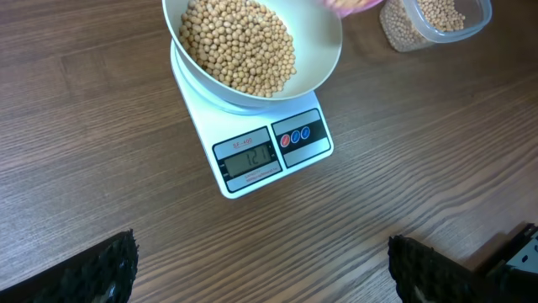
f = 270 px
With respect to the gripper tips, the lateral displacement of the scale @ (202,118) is 7.1 centimetres to the left.
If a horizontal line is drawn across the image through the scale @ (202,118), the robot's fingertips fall below it.
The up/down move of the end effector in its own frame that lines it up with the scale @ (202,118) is 2.2 centimetres down.
